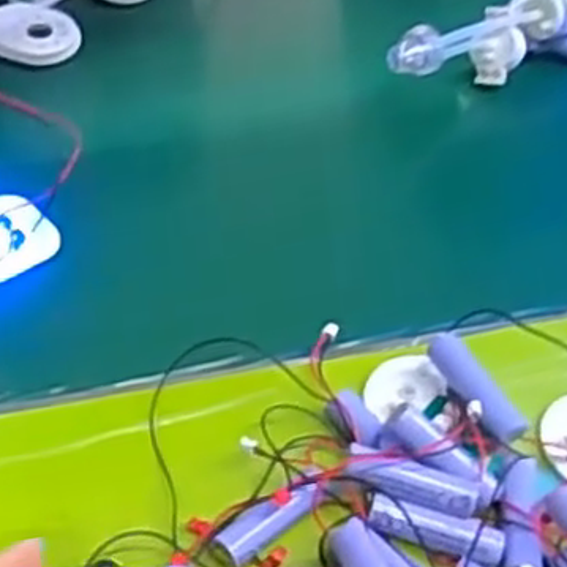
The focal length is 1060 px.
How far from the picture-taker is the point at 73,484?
409 millimetres

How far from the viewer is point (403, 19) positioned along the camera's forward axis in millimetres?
898

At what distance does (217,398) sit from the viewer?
43.6 centimetres

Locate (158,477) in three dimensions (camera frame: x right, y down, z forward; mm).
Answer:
(-49, 76, 409)

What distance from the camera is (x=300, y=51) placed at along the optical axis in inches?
36.30

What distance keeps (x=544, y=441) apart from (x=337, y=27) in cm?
54.8

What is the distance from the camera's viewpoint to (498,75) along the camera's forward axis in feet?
2.053

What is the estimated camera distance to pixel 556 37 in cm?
63.4

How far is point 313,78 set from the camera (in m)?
0.928

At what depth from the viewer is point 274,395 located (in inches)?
17.07

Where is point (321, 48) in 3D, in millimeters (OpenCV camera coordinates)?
(30, -200, 918)

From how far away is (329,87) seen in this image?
3.045ft

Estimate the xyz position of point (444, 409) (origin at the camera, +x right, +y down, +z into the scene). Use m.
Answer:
(0.063, 0.051, 0.430)
